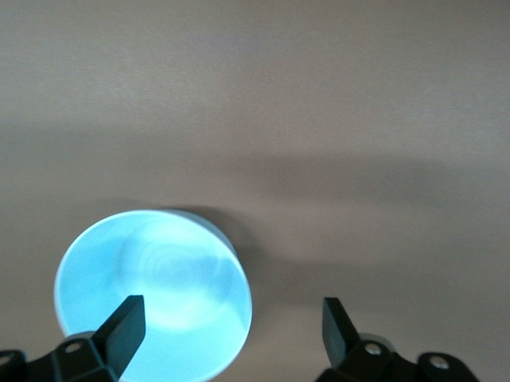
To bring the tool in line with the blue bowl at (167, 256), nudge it left.
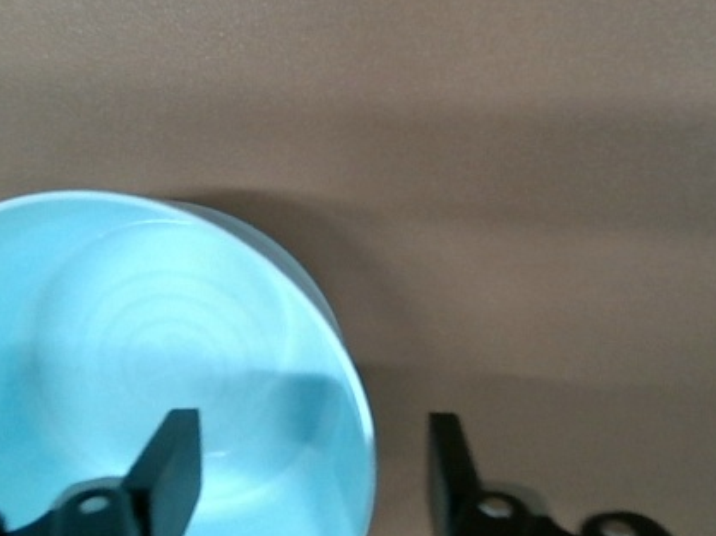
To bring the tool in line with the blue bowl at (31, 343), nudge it left.
